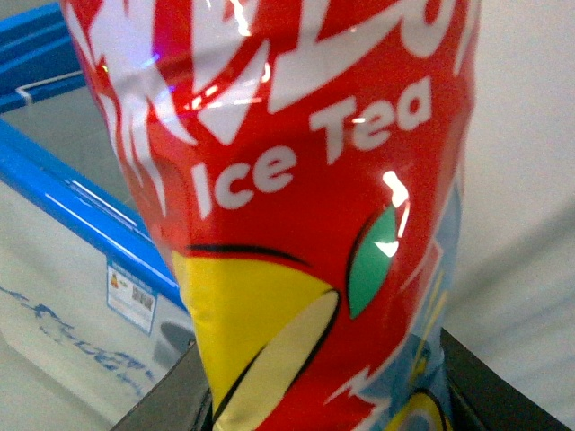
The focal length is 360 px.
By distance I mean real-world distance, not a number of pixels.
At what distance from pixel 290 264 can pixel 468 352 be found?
0.042 meters

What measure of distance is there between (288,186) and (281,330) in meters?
0.028

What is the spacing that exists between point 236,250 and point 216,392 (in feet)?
0.085

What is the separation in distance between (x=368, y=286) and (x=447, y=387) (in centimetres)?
2.5

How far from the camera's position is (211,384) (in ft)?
0.212

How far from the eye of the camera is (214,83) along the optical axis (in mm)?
61

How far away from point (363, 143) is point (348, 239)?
0.69 inches

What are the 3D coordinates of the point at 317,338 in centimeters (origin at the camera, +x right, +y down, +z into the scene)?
(0.6, 2.3, 6.9)

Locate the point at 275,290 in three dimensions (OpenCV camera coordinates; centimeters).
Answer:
(-0.2, 1.3, 6.7)

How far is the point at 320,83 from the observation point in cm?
6.0

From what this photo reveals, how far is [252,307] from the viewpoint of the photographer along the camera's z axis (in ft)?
0.219

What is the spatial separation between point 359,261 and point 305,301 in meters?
0.013

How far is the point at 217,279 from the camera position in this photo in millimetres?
64

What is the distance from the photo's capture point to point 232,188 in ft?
0.204

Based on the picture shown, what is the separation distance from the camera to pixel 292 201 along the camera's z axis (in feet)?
0.211

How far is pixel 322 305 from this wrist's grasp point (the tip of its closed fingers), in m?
0.033

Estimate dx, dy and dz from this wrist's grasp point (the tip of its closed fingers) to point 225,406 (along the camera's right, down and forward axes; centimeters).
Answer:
(-1.9, 1.1, -3.6)

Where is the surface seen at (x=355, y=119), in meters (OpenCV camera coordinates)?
(0.012, -0.017, 0.062)

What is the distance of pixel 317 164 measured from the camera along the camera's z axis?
0.063m

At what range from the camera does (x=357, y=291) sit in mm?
68
